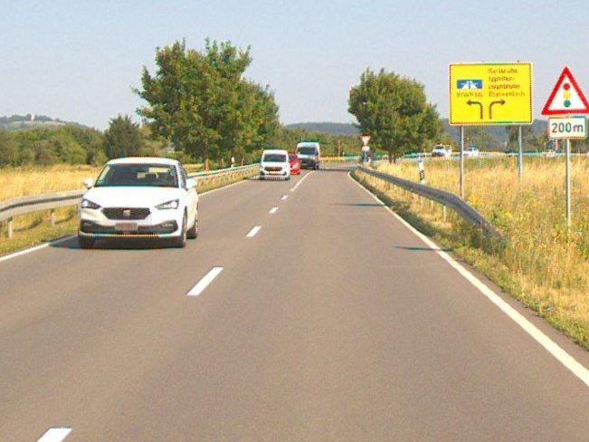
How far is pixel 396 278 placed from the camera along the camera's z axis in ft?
60.8

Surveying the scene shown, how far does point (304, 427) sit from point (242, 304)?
6.91m

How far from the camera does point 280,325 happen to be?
13.4m

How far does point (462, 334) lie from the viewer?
12.7 m

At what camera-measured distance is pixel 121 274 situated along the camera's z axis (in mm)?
19261

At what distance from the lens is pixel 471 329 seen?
13.1 metres

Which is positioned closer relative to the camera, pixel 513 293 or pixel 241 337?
pixel 241 337

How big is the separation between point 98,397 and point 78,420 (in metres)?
0.98

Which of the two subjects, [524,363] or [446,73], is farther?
[446,73]

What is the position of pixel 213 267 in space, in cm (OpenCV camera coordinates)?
(-110, 60, 1992)

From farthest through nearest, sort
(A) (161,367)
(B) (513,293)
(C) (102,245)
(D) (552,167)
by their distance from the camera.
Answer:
(D) (552,167)
(C) (102,245)
(B) (513,293)
(A) (161,367)

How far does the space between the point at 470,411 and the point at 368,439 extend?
3.56 feet

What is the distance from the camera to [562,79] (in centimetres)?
2239

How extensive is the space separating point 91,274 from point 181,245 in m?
6.43

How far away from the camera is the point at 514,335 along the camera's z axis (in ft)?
41.8

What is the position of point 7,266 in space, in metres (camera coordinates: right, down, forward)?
(-3.96, 0.60, 20.49)

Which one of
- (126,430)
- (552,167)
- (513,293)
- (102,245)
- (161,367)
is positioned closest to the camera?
(126,430)

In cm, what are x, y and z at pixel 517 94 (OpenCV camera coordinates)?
(668, -361, 4339)

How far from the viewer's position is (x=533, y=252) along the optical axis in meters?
18.7

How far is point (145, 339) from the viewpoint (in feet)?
40.9

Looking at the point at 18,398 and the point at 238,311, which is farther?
the point at 238,311

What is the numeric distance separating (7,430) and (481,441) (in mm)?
2652

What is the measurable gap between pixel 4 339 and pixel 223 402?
382cm
